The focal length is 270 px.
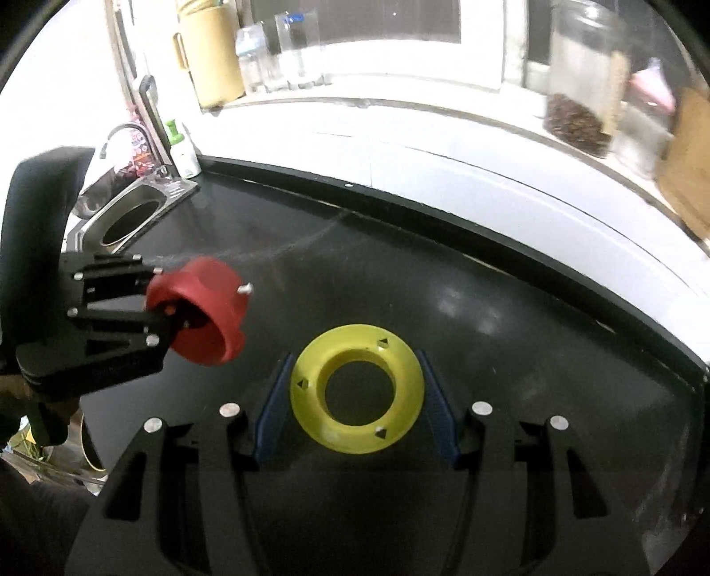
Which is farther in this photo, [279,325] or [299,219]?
[299,219]

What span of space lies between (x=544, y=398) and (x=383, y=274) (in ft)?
0.743

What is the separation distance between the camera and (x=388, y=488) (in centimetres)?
17.6

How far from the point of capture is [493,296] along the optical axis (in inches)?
11.16

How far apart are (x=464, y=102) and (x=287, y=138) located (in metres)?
0.276

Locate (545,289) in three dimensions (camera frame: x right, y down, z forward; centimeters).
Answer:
(23.1, -0.1, 27.6)

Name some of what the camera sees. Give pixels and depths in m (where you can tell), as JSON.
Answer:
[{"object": "yellow plastic ring", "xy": [355, 395]}, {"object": "steel sink", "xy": [129, 217], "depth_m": 0.613}, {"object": "tap", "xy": [147, 137], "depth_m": 0.603}]

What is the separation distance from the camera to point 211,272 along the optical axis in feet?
0.456

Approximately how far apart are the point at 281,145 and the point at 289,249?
0.651ft

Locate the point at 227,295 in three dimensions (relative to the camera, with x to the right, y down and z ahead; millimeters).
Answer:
(-70, 2, 135)

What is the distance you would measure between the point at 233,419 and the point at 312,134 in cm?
38.9

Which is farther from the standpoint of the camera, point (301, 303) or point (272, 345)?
point (301, 303)

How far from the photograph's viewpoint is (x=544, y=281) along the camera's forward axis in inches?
10.62

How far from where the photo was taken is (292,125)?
0.354 meters

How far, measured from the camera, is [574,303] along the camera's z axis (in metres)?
0.255

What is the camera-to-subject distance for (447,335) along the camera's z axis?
0.259 m

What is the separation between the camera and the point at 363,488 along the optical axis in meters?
0.178

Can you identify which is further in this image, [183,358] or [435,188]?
[435,188]
